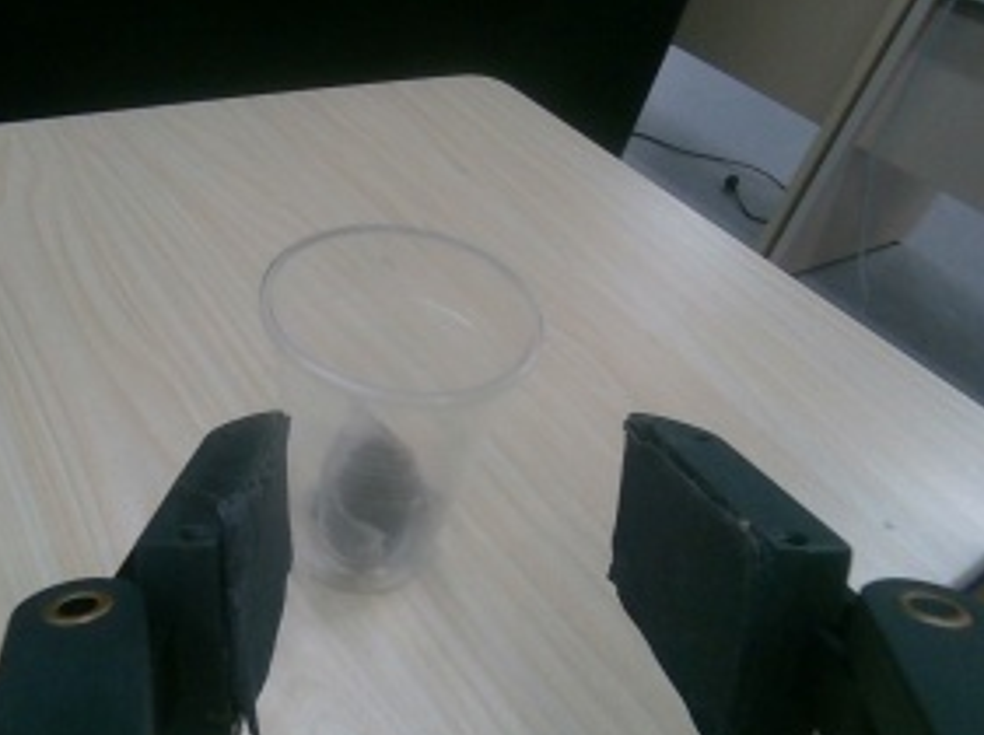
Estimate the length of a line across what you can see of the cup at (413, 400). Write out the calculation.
Actual size ≈ 9.0 cm
Opposite edges: (389, 228), (434, 540)
Size in pixels = √((434 − 389)² + (540 − 228)²) = 315 px
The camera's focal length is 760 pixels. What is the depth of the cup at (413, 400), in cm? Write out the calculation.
Depth = focal length × actual size ÷ size in pixels = 760 × 9.0 ÷ 315 = 21.7 cm
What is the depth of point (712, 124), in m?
2.180
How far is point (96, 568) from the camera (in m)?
0.230
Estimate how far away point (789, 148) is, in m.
2.104
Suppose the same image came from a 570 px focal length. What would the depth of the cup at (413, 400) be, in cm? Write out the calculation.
Depth = focal length × actual size ÷ size in pixels = 570 × 9.0 ÷ 315 = 16.3 cm
